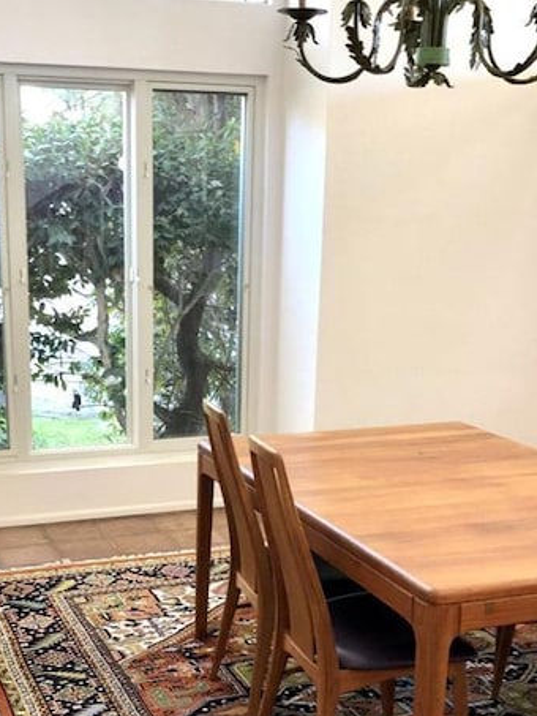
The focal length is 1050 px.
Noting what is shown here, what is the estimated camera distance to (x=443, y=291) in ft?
16.4

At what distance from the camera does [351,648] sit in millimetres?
2428

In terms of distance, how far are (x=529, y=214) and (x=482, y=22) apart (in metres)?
2.27

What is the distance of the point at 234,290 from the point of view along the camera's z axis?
16.8ft

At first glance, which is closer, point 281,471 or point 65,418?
point 281,471

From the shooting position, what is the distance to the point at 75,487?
4803 millimetres

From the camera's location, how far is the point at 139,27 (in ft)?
15.3

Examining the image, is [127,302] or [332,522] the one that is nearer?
[332,522]

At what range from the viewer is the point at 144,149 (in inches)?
190

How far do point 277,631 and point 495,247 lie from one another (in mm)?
2901

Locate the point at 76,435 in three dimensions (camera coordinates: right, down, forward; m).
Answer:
(-0.91, 0.37, 4.92)

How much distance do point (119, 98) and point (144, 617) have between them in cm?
237

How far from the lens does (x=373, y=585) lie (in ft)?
7.57

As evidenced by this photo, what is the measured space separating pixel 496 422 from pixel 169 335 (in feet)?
5.50

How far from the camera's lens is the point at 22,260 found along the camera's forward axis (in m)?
4.66

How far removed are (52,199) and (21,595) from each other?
5.98 ft

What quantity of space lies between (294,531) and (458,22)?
3.24m

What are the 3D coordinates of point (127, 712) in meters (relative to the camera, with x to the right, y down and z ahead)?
(-0.41, 1.04, 2.98)

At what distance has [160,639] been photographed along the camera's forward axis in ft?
11.5

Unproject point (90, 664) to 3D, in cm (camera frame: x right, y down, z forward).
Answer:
(-57, 98, 327)

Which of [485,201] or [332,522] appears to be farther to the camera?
[485,201]
